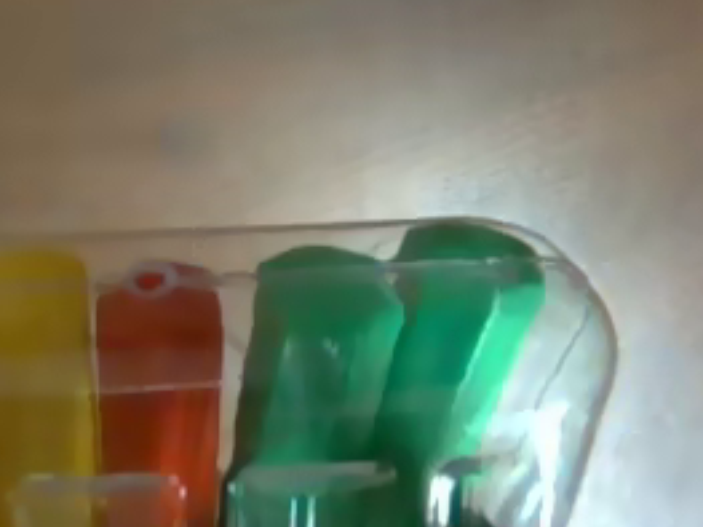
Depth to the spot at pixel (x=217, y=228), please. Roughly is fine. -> The spot at pixel (x=217, y=228) sits about 0.19 meters away.
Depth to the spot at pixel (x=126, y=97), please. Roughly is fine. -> The spot at pixel (x=126, y=97) sits about 0.17 meters away.
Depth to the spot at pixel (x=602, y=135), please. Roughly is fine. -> The spot at pixel (x=602, y=135) sits about 0.21 meters away.
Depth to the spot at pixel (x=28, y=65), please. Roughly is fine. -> The spot at pixel (x=28, y=65) sits about 0.16 meters away.
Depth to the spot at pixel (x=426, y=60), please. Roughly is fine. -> The spot at pixel (x=426, y=60) sits about 0.19 meters away.
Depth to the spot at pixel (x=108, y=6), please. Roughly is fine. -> The spot at pixel (x=108, y=6) sits about 0.16 meters away.
